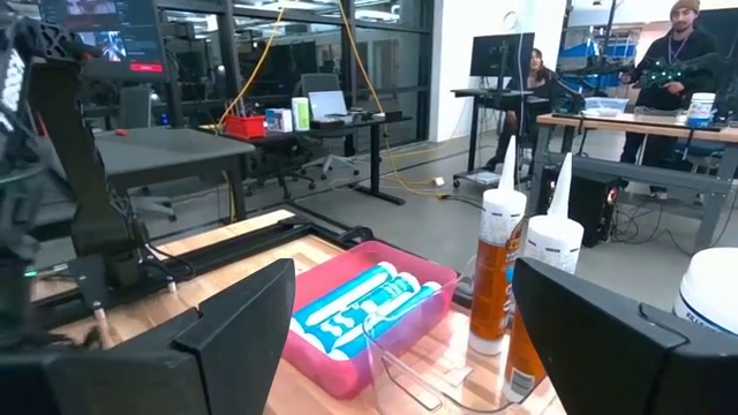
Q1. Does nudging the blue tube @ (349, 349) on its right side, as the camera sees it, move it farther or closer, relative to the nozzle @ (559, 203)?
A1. farther

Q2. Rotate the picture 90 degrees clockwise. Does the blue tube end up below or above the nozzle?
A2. above

